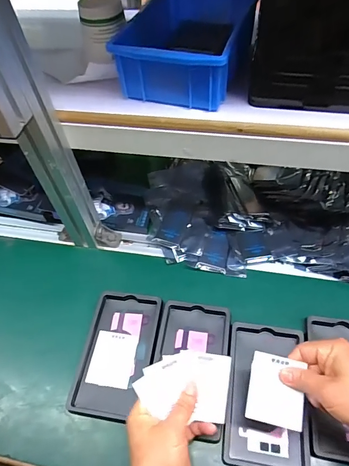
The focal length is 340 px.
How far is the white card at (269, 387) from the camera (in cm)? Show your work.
Opposite edges: (282, 357), (273, 425)
Real size ~ 7.3 cm
Size in the image = sqrt((282 - 273)**2 + (425 - 357)**2) = 69 px
Distance = focal length * real size / size in the image = 340 * 7.3 / 69 = 36.0 cm
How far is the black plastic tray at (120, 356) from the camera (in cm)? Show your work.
Opposite edges: (135, 295), (97, 417)
Real size ~ 17.4 cm
Size in the image = sqrt((135 - 97)**2 + (417 - 295)**2) = 128 px
Distance = focal length * real size / size in the image = 340 * 17.4 / 128 = 46.2 cm
